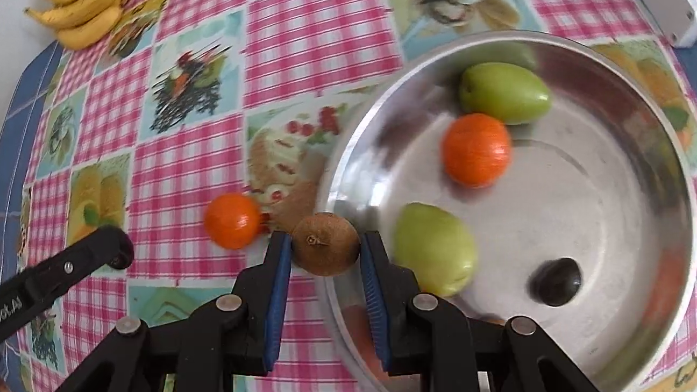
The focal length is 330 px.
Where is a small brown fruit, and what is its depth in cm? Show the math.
Position in the image: (324, 239)
Edge pixels: (323, 212), (328, 275)
Apparent size = √((328 − 323)² + (275 − 212)²) = 63 px
Actual size ≈ 2.5 cm
Depth = focal length × actual size / apparent size = 330 × 2.5 / 63 = 13.1 cm
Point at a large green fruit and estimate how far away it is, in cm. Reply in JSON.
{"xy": [432, 241], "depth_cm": 14.7}
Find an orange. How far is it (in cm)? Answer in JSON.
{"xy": [477, 142], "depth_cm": 15.4}
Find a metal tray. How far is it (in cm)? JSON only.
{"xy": [593, 188], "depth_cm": 15.3}
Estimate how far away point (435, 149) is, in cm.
19.4
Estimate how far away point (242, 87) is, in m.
0.262
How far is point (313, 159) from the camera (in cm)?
21.9
